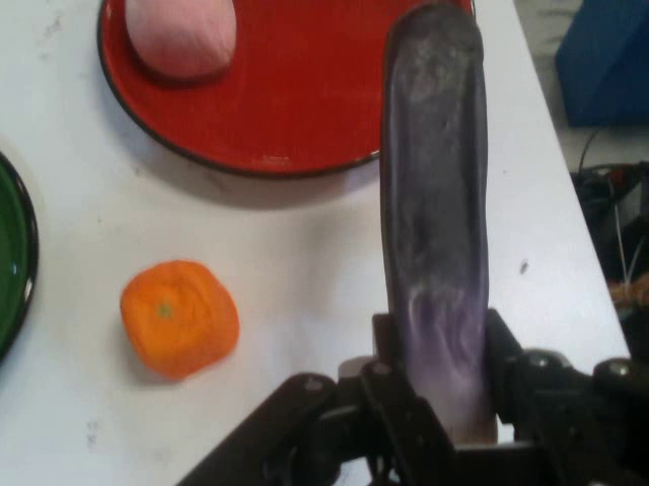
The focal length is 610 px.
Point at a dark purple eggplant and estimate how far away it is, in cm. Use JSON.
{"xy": [433, 139], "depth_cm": 18.5}
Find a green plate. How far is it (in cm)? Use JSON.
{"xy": [18, 232], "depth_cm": 36.1}
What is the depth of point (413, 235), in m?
0.182
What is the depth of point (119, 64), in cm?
39.8
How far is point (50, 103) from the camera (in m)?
0.414
